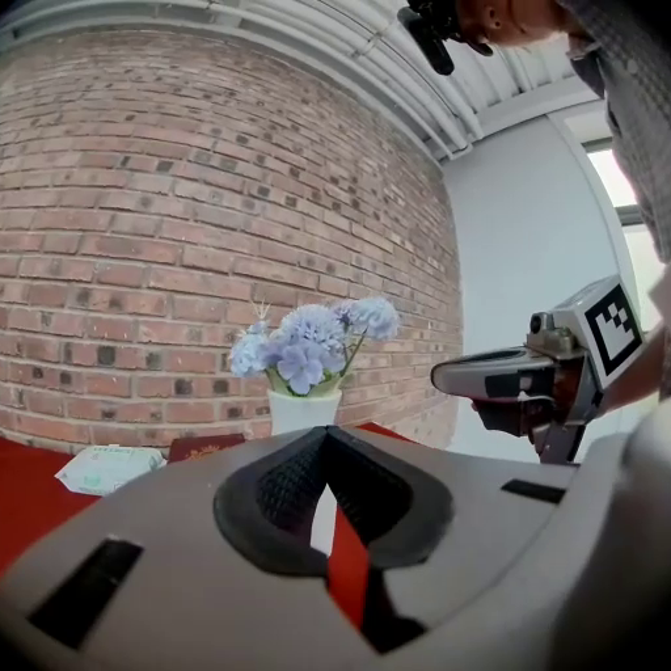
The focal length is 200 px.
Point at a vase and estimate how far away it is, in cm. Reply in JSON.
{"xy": [294, 413], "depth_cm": 17.4}
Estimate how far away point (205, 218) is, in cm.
39.7
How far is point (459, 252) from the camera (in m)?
1.225
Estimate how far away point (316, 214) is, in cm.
56.8
